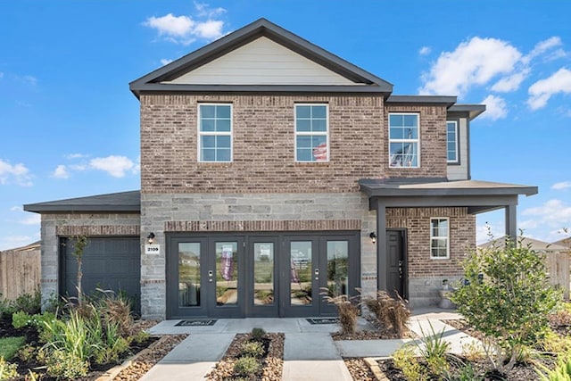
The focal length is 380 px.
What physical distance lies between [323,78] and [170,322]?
7.27m

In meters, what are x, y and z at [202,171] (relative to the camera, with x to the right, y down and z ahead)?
(-2.13, -0.48, 9.63)

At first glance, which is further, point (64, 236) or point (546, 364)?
point (64, 236)

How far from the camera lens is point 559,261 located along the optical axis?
1282 centimetres

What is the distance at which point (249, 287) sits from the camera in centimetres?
955

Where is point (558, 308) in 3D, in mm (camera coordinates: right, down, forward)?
(3747, 1614, 5168)

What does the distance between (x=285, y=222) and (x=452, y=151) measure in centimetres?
626

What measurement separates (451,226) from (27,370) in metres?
10.6

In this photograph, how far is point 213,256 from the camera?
959 centimetres

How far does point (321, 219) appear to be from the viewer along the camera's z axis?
31.6 ft

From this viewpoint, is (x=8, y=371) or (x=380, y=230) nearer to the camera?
(x=8, y=371)

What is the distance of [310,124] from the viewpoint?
9898 millimetres

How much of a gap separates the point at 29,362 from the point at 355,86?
893 centimetres

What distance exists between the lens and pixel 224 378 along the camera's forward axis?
5375 millimetres

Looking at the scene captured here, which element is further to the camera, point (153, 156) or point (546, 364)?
point (153, 156)

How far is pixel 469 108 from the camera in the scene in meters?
11.9

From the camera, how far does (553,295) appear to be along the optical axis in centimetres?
522

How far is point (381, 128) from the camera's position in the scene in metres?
9.90

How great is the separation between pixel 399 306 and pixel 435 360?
97.5 inches

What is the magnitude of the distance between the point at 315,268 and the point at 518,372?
507 cm

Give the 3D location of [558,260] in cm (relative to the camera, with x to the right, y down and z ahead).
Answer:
(931, 237, 1284)
